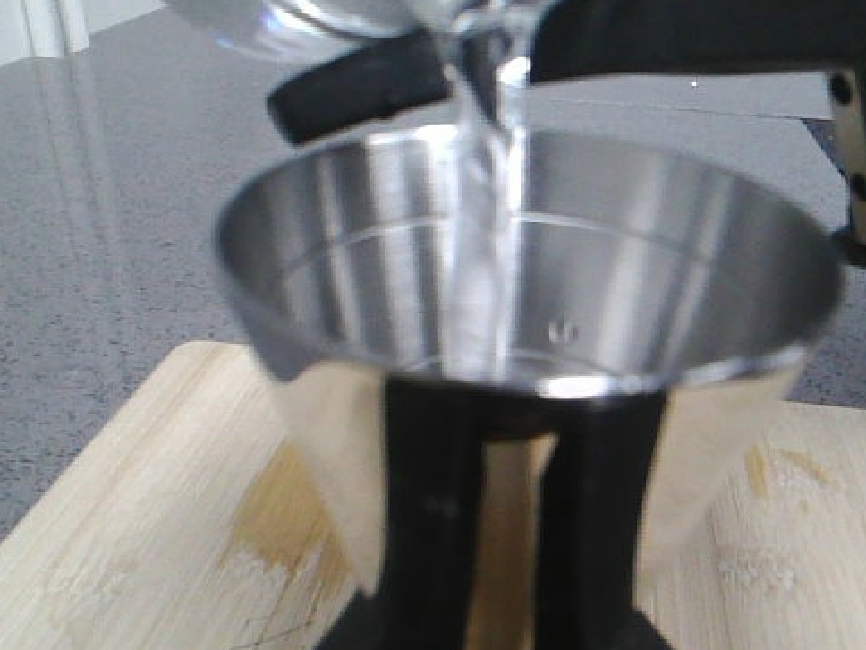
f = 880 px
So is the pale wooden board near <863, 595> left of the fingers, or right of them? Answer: right
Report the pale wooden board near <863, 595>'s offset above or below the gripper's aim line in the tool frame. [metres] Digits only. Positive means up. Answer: -0.057
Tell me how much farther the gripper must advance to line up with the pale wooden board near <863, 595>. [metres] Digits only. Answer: 0.085
